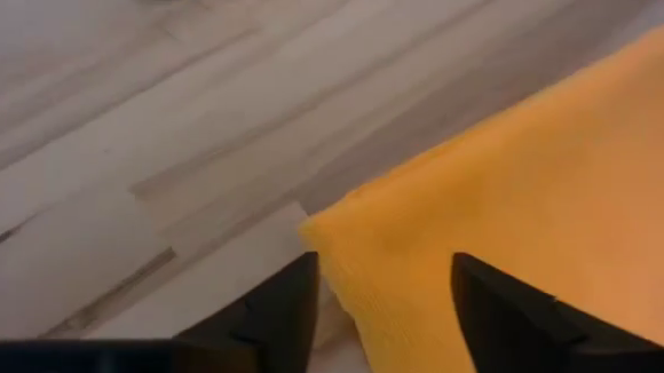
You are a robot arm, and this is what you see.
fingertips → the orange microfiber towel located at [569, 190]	11 cm
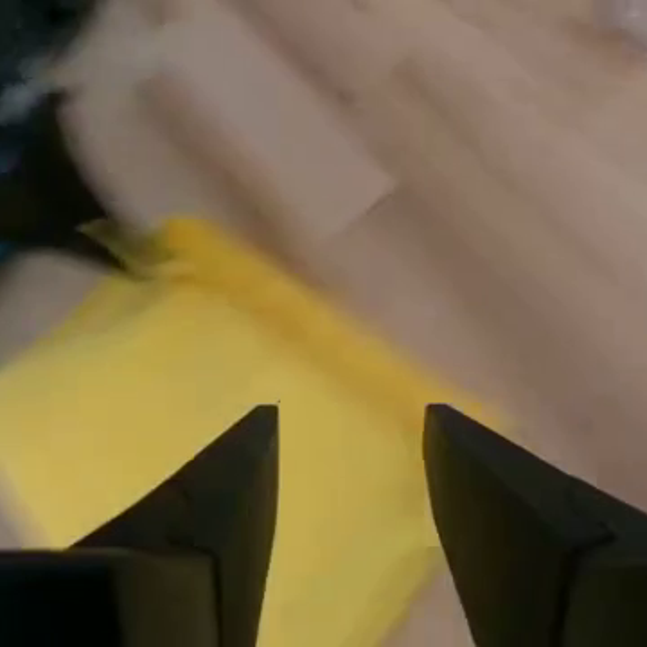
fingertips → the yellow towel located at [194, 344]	16 cm
